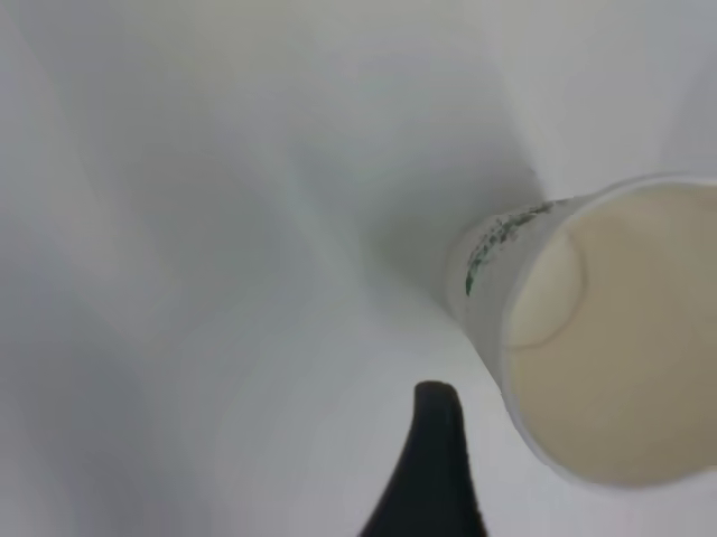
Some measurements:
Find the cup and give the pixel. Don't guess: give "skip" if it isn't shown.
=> (x=594, y=359)
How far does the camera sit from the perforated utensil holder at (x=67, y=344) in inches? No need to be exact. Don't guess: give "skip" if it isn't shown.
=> skip
